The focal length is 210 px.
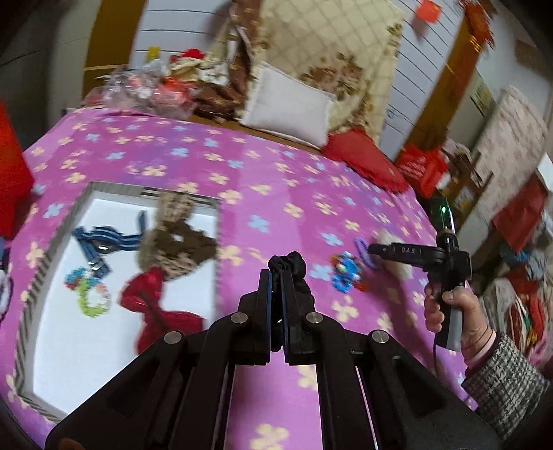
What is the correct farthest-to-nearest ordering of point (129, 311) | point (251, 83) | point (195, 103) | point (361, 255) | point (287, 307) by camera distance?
point (251, 83) > point (195, 103) > point (361, 255) > point (129, 311) > point (287, 307)

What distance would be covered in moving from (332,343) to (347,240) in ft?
1.245

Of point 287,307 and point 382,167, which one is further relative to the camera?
point 382,167

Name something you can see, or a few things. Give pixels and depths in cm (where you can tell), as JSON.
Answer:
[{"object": "tray", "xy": [86, 194]}, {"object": "black scrunchie", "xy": [289, 267], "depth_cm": 12.6}]

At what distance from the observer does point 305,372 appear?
203mm

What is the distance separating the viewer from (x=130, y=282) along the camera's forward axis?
19.0 cm

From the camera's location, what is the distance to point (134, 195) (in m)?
0.275

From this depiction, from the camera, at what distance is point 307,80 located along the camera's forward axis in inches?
34.91

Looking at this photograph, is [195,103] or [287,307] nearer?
[287,307]

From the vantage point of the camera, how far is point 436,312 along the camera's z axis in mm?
212

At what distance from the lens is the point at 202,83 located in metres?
0.703

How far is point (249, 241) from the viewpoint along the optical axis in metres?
0.324

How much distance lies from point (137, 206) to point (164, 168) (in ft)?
0.428

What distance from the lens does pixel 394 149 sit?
1.262 m

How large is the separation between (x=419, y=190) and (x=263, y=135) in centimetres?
97.9

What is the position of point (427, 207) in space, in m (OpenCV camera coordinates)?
(0.986, -0.123, 1.102)

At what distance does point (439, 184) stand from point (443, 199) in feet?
3.993

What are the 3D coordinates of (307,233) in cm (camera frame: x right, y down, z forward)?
(6.3, 1.3, 38.9)
